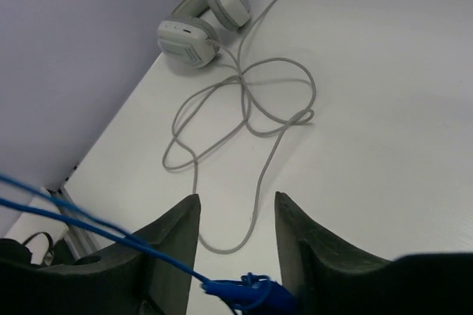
**Question:** Pick the item nearer the photo's left edge: the white headphones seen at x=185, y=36 or the blue plug?
**Answer:** The white headphones.

**Question:** If you swept your eyes down from the top edge of the picture, which of the blue plug or the white headphones would you come to first?
**Answer:** The white headphones.

**Question:** Does moving the white headphones leftward, as the camera sees it, eat into the gap between it and the blue plug?
**Answer:** No.

**Question:** Suppose the image is mirrored top-to-bottom; is the white headphones then positioned lower in it than the blue plug?
**Answer:** Yes.

